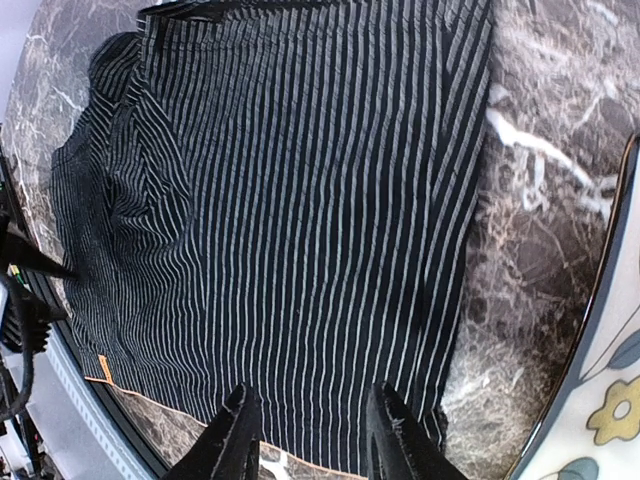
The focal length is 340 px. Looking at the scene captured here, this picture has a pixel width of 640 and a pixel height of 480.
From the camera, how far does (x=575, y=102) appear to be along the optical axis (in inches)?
3.74

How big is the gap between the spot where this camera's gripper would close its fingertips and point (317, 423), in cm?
7.3

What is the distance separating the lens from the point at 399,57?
0.394ft

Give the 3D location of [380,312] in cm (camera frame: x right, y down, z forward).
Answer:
(2.8, 2.9, 13.4)

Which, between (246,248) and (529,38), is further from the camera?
(246,248)

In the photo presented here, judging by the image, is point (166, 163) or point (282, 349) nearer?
point (282, 349)

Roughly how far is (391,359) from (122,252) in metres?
0.183

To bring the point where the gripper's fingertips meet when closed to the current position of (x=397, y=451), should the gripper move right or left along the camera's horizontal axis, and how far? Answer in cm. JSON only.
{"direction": "right", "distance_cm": 1.8}

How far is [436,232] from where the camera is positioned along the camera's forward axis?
0.123m

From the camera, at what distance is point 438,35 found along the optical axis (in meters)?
0.113

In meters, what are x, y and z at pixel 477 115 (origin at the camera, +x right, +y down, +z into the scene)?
(0.063, -0.047, 0.113)

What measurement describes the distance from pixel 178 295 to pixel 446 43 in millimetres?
185

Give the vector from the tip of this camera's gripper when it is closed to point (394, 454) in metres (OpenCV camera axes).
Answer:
(0.018, -0.005, -0.031)

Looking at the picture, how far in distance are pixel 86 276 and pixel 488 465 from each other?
30.3 centimetres

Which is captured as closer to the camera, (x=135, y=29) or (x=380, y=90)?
(x=380, y=90)

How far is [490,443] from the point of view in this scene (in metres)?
0.120

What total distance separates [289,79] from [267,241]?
0.074 m

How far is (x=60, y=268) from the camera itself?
0.756ft

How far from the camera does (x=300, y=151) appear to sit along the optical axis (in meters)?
0.143

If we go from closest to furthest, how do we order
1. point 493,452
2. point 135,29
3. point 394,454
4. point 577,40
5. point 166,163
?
point 394,454, point 577,40, point 493,452, point 166,163, point 135,29

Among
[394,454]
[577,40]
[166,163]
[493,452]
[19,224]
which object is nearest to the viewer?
[394,454]

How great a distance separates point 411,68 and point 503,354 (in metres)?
0.119

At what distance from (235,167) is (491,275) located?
0.402 feet

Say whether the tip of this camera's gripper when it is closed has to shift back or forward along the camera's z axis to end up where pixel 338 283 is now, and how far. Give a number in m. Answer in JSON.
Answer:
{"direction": "forward", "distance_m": 0.047}

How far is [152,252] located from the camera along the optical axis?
0.630 feet

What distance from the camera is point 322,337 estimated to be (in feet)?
0.480

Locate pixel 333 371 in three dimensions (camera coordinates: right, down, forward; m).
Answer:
(0.010, 0.059, 0.146)
